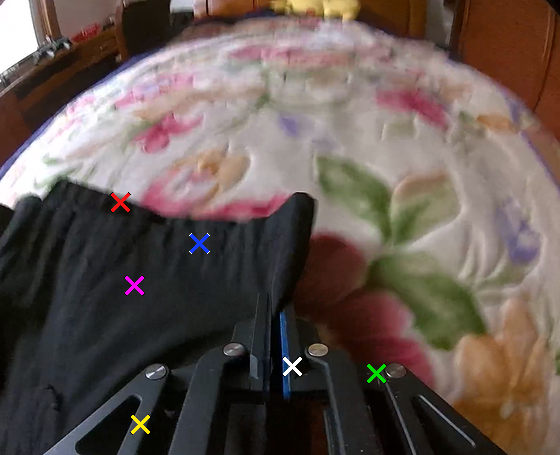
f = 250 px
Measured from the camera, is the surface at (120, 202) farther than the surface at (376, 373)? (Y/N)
Y

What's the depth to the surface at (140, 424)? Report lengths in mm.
Around 43 millimeters

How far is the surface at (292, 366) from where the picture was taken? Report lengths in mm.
Around 73 millimeters

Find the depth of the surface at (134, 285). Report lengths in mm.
Around 155 millimeters

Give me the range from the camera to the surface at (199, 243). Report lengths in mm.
Around 178 millimeters

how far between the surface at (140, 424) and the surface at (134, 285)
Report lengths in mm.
Around 129 millimeters

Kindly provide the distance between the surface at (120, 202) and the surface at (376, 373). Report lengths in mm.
Around 239 millimeters

